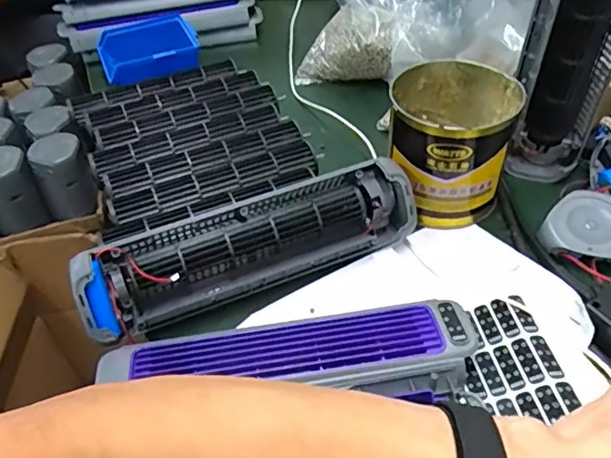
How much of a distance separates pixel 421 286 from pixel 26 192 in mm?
577

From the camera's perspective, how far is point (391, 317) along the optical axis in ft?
1.489

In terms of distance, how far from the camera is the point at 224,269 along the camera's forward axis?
1.620ft

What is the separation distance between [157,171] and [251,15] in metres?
0.368

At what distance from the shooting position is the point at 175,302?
488 mm

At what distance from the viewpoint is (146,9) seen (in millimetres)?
743

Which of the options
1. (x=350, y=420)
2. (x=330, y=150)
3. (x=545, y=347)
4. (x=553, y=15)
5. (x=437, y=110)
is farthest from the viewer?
(x=330, y=150)

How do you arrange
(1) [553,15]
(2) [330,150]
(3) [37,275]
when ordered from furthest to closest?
(3) [37,275] → (2) [330,150] → (1) [553,15]

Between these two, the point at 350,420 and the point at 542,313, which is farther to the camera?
the point at 542,313

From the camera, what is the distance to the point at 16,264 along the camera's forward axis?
2.623ft

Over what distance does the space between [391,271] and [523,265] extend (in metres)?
0.121

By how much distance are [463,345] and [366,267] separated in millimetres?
138

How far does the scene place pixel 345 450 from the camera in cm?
25.4

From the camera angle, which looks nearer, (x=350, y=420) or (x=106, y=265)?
(x=350, y=420)

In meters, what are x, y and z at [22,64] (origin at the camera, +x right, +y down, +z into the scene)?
(-0.527, -0.307, 1.005)

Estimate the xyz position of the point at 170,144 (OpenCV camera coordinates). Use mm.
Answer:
(-148, -93, 599)

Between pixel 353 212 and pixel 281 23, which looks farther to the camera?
pixel 281 23

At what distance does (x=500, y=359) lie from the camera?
0.444m

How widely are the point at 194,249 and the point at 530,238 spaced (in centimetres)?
31.8

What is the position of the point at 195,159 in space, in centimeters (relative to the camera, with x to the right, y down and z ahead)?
(-11.8, -7.5, 58.9)

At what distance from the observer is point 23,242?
2.581 ft

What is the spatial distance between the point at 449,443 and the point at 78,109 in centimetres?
54.8

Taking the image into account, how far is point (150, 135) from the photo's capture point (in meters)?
0.614
